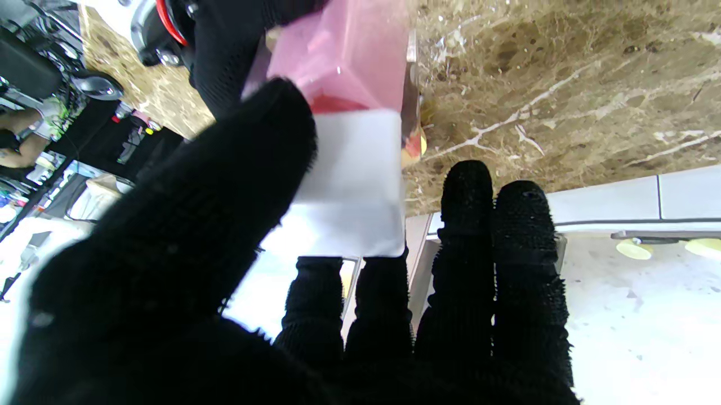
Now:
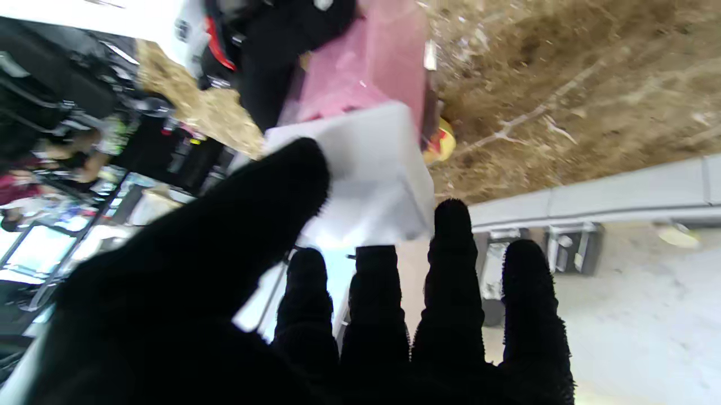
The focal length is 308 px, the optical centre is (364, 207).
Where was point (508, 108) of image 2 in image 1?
[481, 115]
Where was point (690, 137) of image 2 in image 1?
[650, 155]
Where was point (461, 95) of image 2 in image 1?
[435, 99]
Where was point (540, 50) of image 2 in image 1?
[516, 57]
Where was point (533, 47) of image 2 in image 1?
[510, 54]
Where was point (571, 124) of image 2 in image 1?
[541, 135]
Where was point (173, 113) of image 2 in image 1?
[122, 96]
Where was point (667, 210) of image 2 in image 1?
[625, 223]
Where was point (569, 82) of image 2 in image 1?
[542, 92]
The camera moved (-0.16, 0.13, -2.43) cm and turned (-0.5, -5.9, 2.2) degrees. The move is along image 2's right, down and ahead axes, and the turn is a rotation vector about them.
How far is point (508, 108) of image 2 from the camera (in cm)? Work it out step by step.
Match in image 1: (481, 115)
Lens distortion: small
Without the rotation = (481, 115) rotated by (0.5, 5.9, -2.2) degrees = (515, 102)
Shift in x = 515 − 508 = 7 px, too small to triangulate
Estimated depth ≈ 41.8 cm
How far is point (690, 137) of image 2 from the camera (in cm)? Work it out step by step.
Match in image 1: (650, 155)
Lens distortion: too large to triangulate
Estimated depth ≈ 37.3 cm
